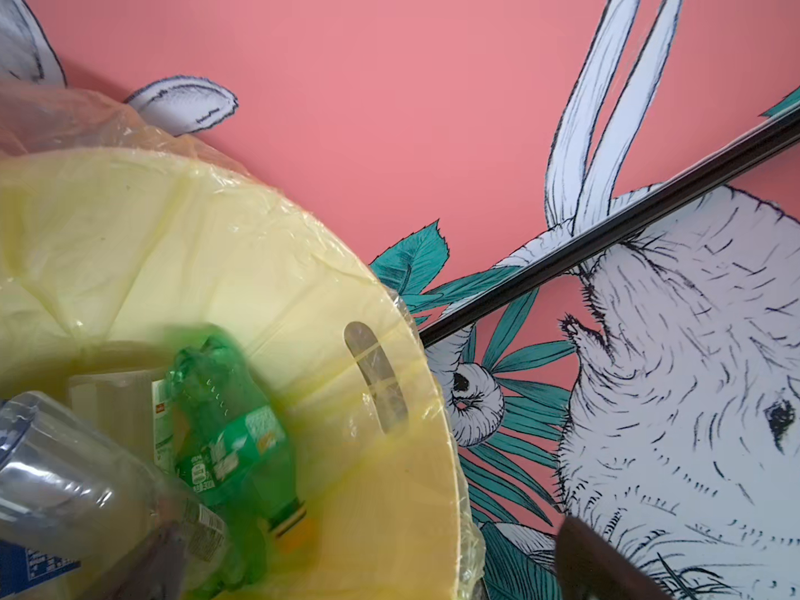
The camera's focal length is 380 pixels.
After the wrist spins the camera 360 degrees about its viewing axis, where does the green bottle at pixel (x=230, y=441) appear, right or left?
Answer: Left
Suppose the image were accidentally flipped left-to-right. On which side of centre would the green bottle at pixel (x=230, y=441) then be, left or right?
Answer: Right
